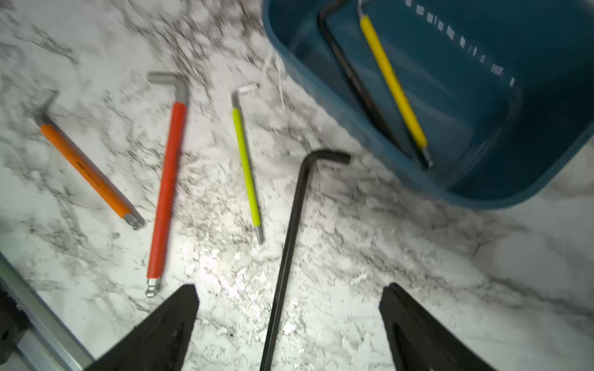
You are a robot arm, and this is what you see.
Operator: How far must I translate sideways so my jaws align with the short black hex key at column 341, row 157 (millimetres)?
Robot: right: 50
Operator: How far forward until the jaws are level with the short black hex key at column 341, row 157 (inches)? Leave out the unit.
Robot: 5.5
